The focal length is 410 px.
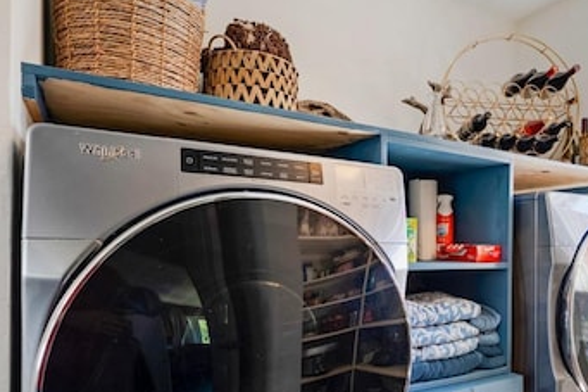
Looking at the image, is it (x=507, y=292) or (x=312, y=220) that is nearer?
(x=312, y=220)

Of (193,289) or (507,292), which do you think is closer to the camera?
(193,289)

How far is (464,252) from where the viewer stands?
128cm

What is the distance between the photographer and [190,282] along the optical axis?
75 centimetres

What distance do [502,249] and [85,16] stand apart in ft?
4.20

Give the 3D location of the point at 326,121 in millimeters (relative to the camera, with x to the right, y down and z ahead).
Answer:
(97, -180, 1060)

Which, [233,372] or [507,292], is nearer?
[233,372]

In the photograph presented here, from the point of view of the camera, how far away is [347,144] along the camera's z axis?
1227 mm

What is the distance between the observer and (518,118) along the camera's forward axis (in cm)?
190

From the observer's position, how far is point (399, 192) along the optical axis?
0.98 metres

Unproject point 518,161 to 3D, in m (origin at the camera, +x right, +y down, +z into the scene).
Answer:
(0.81, -0.13, 1.34)

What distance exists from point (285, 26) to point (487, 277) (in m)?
1.26

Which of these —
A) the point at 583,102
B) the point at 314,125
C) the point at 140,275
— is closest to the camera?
the point at 140,275

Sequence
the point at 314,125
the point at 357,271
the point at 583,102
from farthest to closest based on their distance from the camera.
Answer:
the point at 583,102, the point at 314,125, the point at 357,271

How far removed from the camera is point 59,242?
28.6 inches

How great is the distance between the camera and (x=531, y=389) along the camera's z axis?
3.86 feet

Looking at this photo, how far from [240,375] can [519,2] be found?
7.68 feet

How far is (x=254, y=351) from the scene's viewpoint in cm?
77

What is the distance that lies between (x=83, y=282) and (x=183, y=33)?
64 centimetres

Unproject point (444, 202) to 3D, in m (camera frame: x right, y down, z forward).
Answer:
(0.54, 0.02, 1.37)

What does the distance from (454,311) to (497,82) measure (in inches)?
61.4

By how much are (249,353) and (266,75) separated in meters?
0.68

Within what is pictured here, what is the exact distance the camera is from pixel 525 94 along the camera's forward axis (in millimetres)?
1695
